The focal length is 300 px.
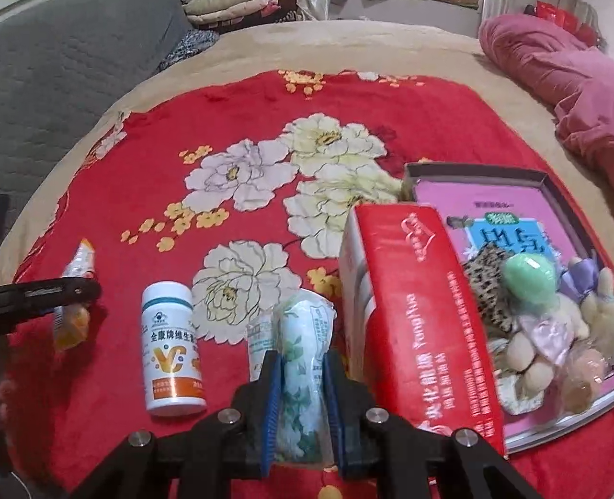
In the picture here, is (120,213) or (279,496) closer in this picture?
(279,496)

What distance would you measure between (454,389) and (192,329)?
0.20 m

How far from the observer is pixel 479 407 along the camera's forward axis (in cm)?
11.4

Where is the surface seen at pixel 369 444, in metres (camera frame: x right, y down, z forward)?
(0.017, 0.049, 0.062)

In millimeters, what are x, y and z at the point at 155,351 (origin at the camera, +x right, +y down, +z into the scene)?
(-115, 74, 192)

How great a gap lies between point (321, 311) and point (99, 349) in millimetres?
256

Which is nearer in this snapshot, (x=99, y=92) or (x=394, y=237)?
(x=394, y=237)

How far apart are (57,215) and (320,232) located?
50.1cm

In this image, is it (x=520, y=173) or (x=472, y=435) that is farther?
(x=520, y=173)

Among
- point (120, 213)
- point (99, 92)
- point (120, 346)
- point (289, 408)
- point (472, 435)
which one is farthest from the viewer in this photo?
point (99, 92)

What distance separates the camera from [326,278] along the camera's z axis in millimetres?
260

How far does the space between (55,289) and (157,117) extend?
1.691 feet

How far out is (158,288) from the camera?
0.749ft

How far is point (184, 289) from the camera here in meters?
0.24

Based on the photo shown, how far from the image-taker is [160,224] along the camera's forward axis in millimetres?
337

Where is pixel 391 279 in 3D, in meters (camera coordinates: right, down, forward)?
(0.048, 0.017, 0.163)

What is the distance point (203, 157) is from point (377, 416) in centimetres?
44.3

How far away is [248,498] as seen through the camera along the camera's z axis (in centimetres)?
14.4

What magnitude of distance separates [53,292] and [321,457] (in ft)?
0.74

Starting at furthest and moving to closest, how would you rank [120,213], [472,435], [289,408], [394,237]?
[120,213] > [394,237] > [289,408] > [472,435]

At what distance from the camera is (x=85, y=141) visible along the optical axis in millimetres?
614

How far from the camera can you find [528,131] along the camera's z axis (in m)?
0.45

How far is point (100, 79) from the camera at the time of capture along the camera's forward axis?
2.362 feet
